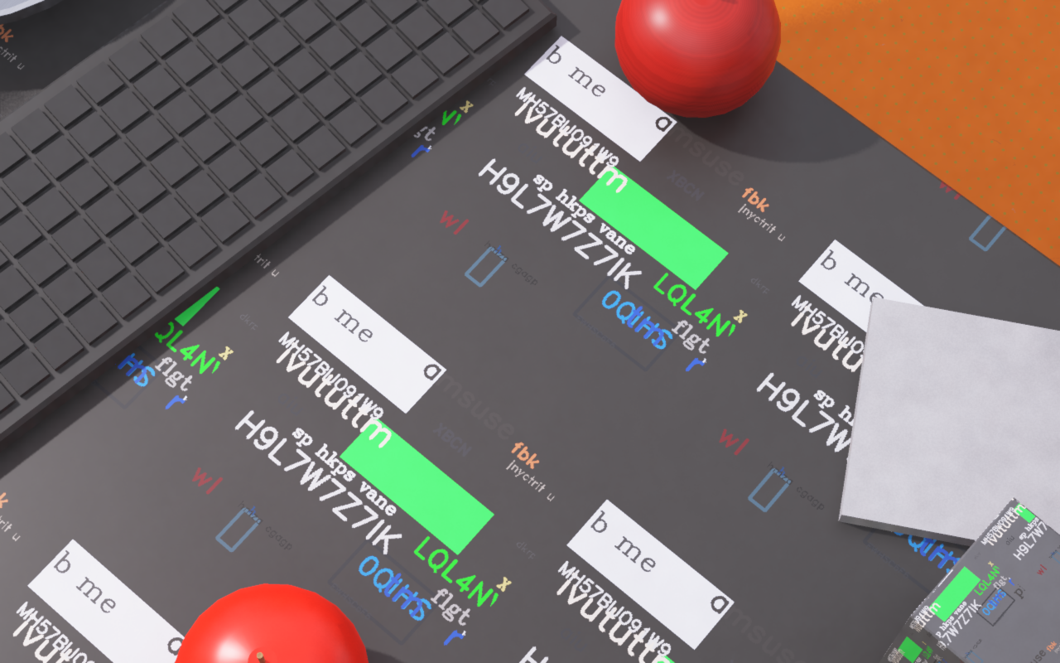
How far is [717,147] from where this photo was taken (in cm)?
102.6

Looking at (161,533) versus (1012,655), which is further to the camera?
(161,533)

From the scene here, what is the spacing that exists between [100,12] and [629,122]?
10.38 inches

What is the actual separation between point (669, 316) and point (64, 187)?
286mm

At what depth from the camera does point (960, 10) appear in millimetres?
2132

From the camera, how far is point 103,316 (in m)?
0.972

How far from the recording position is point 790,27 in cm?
212.3

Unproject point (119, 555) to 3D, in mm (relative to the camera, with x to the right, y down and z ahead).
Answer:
(-180, 98, 948)

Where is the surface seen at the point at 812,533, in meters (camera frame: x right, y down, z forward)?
(0.125, 0.089, 0.954)

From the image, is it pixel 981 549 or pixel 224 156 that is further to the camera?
pixel 224 156

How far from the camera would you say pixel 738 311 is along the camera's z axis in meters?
0.994

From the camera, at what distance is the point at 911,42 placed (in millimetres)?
2118

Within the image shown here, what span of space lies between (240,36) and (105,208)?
0.356 ft

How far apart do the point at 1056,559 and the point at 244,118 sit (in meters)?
0.427

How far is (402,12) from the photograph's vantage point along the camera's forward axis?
1.033 m

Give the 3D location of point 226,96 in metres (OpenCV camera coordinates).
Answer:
(-0.143, -0.111, 1.015)

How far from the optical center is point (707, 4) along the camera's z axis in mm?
973

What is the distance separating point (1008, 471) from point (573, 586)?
199 millimetres

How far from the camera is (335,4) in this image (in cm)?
103.4

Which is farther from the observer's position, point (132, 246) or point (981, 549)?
point (132, 246)

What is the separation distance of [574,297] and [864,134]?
0.163 meters
